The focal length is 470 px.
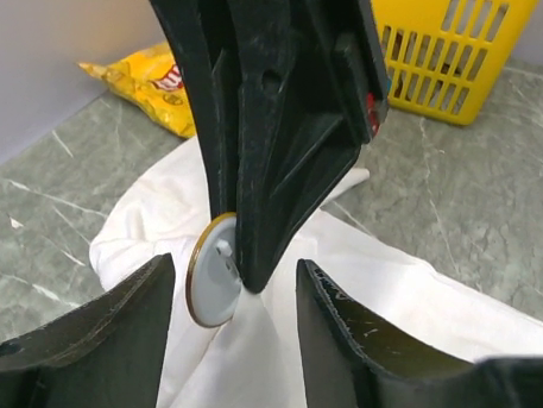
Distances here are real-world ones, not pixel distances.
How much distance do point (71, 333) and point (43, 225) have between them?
0.431m

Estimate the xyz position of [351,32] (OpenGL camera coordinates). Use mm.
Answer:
(29, 63, -173)

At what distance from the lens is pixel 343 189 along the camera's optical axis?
0.489m

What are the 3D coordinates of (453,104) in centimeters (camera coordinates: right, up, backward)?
(21.2, 11.6, -55.3)

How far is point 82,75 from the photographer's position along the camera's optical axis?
595 millimetres

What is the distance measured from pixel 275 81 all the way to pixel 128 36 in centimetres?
55.7

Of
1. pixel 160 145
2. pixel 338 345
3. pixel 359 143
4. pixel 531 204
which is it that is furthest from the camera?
pixel 160 145

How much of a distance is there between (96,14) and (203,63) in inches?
19.60

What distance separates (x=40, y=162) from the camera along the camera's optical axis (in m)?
0.533

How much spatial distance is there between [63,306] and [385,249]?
29.3cm

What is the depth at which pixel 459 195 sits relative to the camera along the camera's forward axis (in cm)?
49.8

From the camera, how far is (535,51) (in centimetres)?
70.7

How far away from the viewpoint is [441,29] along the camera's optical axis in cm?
49.7

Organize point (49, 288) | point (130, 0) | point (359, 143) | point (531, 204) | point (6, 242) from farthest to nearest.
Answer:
1. point (130, 0)
2. point (531, 204)
3. point (6, 242)
4. point (49, 288)
5. point (359, 143)

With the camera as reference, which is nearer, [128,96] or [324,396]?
[324,396]

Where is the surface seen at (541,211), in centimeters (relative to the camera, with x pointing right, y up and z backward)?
(27.6, -0.7, -48.4)

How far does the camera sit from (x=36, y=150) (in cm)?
54.6

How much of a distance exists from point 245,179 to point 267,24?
5.2 centimetres

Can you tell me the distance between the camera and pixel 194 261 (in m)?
0.156

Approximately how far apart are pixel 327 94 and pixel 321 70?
1.1 cm

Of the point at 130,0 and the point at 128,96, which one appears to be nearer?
the point at 128,96

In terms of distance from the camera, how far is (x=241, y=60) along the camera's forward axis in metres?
0.156

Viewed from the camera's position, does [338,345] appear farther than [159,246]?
No
